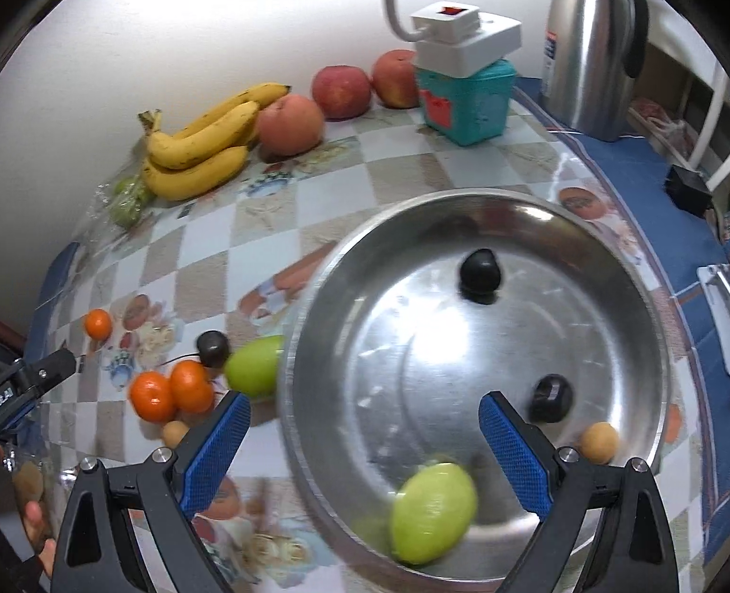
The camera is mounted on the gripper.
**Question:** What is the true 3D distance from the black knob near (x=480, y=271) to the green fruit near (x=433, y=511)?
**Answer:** 5.2 inches.

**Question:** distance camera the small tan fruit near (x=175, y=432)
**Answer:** 6.1 inches.

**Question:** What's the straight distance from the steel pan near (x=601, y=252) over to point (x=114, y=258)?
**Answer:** 20.6 inches.

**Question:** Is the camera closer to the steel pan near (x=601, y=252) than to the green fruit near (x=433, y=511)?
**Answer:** No.

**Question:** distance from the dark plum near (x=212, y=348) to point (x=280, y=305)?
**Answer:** 2.3 inches.

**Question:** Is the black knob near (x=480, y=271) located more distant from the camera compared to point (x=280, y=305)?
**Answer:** No.

